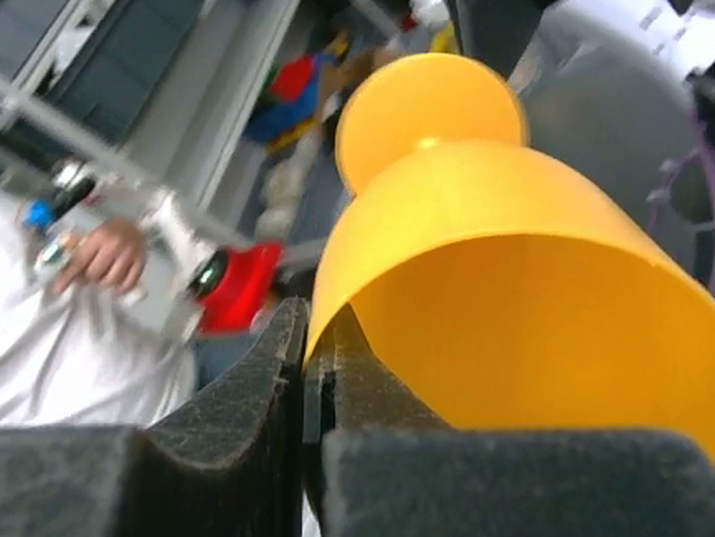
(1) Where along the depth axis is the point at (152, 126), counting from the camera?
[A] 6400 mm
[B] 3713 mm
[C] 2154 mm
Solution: [C]
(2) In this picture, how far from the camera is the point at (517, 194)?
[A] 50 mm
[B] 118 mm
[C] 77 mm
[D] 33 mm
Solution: [B]
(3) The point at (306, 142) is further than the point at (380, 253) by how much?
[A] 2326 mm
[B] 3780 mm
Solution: [A]
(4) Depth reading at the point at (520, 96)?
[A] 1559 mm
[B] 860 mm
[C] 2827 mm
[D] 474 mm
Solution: [B]
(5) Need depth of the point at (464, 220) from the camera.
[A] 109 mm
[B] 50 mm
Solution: [A]
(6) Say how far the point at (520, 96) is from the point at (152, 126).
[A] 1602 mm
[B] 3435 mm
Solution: [A]
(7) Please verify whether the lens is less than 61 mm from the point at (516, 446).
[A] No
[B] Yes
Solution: [B]
